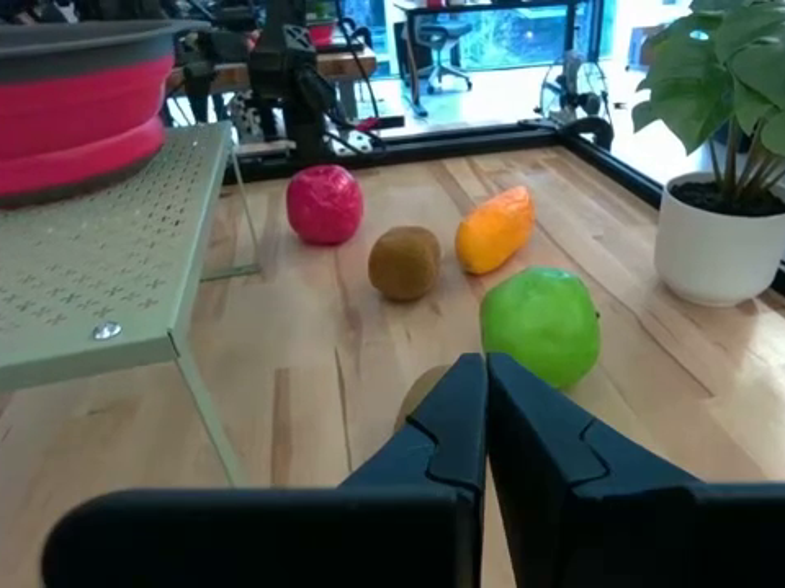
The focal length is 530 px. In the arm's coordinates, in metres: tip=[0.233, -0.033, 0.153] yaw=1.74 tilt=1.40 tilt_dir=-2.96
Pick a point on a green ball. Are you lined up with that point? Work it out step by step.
Green ball: pixel (540, 327)
Where the gripper would land if lowered straight down: below the image
Gap right in the image ≈ 0.037 m
Gap up in the image ≈ 0.170 m
Image right, in the arm's axes = (cos(yaw), sin(yaw)) = (cos(1.74), sin(1.74)) = (-0.168, 0.986)
Image up, in the arm's axes = (-sin(yaw), cos(yaw)) = (-0.986, -0.168)
Move = gap right · image right + gap up · image up = 0.037 · (-0.168, 0.986) + 0.170 · (-0.986, -0.168) = (-0.174, 0.008) m
New position = tip + move = (0.233, -0.033) + (-0.174, 0.008) = (0.059, -0.025) m
Length of the move = √((-0.174)² + 0.008²) = 0.174 m
Lined up (within 0.02 m)? 0.174 ≥ 0.02, so no
